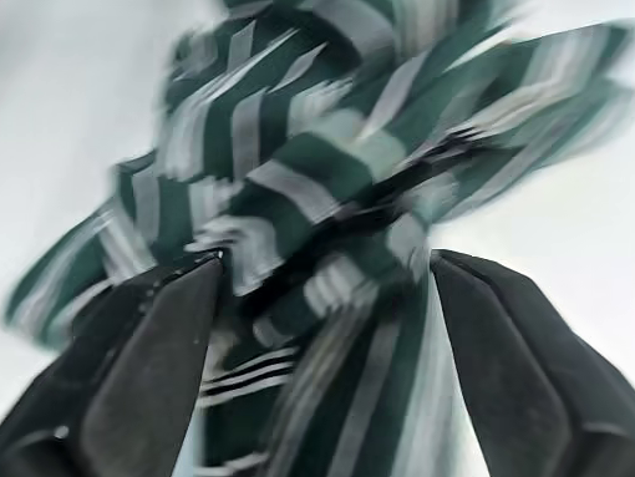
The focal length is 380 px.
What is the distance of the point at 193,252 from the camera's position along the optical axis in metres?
0.101

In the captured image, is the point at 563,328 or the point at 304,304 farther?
the point at 304,304

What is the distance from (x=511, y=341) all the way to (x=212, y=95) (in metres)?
0.111

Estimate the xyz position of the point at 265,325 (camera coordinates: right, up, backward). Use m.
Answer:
(-0.014, -0.024, -0.102)

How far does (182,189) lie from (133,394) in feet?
0.236

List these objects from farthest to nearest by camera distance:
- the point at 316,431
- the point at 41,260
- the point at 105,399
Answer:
the point at 41,260
the point at 316,431
the point at 105,399

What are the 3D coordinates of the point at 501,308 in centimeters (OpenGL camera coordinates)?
(3.2, -1.2, -6.6)

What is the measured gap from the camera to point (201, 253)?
0.094 m

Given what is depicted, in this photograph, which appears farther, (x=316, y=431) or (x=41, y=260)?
(x=41, y=260)

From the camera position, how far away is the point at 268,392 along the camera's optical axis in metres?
0.102

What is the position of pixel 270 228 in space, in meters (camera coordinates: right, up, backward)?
(-0.012, 0.003, -0.098)

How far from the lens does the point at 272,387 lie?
0.333 ft

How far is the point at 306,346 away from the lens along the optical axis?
0.334 feet

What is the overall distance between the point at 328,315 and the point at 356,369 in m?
0.016

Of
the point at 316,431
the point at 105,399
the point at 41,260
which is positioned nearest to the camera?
the point at 105,399

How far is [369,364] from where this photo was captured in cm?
9.9

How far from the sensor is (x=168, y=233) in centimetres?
11.3

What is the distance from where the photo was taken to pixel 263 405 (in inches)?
3.98

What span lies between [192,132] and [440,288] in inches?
3.49

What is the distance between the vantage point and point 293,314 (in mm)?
101

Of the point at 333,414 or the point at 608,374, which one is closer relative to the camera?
the point at 608,374

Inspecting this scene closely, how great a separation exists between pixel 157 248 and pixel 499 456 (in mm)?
101
